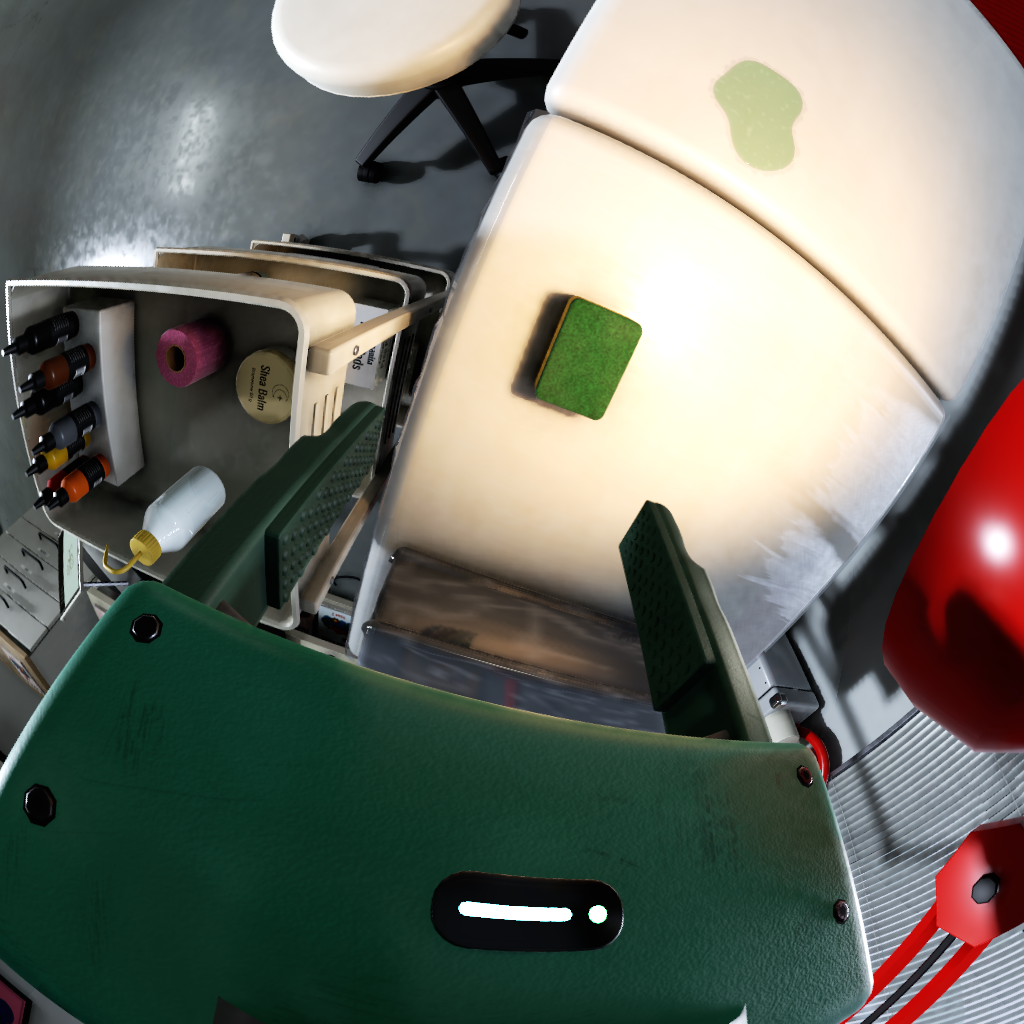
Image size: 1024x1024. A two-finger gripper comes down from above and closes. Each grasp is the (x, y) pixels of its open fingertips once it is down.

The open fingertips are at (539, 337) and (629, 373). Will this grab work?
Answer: Yes

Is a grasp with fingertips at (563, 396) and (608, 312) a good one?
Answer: No

